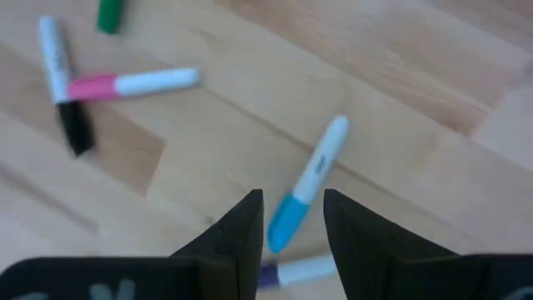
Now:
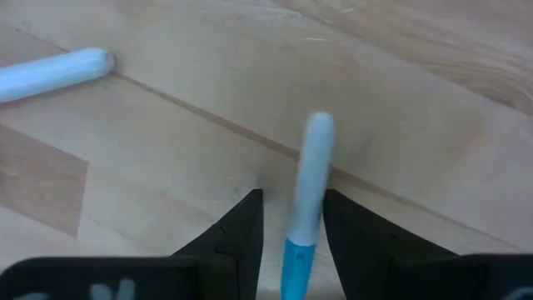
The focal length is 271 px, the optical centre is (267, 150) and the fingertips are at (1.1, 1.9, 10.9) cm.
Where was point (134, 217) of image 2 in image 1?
[190, 185]
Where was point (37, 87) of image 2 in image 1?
[151, 88]
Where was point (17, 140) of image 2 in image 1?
[122, 122]
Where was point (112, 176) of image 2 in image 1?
[180, 153]
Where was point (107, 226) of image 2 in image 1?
[169, 190]
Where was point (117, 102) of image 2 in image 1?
[197, 103]
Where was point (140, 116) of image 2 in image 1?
[209, 113]
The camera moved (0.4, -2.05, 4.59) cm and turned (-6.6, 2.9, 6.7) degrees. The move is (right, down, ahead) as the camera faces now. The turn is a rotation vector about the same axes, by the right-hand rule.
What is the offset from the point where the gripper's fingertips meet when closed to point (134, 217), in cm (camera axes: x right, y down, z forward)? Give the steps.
In image 1: (190, 185)
Lens distortion: small
Corrected for the turn = (190, 185) rotated by (6.6, -2.9, -6.7) degrees = (179, 164)
Shift in y = 164 - 217 = -53 px
Pixels from centre = 164 - 150 = 14 px
Depth = (focal length · move down - pixels from centre · move ahead) / shift = (271 · (-2.05) - 14 · 4.59) / (-53) = (-555.55 - 64.26) / (-53) = -619.81 / (-53) = 11.7 cm
Right of the camera = (x - centre x) · depth / focal length = (134 - 267) · 11.7 / 271 = -5.7 cm
Down from the camera = (y - centre y) · depth / focal length = (217 - 150) · 11.7 / 271 = 2.9 cm
From the fingertips = (right, down, depth) - fingertips = (-5.7, 2.9, 11.7) - (1.1, 1.9, 10.9) = (-6.8, 1.0, 0.8) cm
Is that point where the fingertips would close? no
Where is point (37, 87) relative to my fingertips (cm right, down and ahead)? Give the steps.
In image 1: (151, 88)
Lens distortion: small
Corrected for the turn = (151, 88) rotated by (6.6, -2.9, -6.7) degrees = (122, 68)
Shift in x = 122 - 37 = 85 px
Pixels from centre = 122 - 267 = -145 px
Depth = (focal length · move right - pixels from centre · move ahead) / shift = (271 · 0.4 - (-145) · 4.59) / 85 = (108.4 - (-665.55)) / 85 = 773.95 / 85 = 9.1 cm
Right of the camera ≈ -7.9 cm
Down from the camera ≈ -2.2 cm
From the fingertips = (right, down, depth) - fingertips = (-7.9, -2.2, 9.1) - (1.1, 1.9, 10.9) = (-9.0, -4.1, -1.8) cm
Is that point where the fingertips would close? no
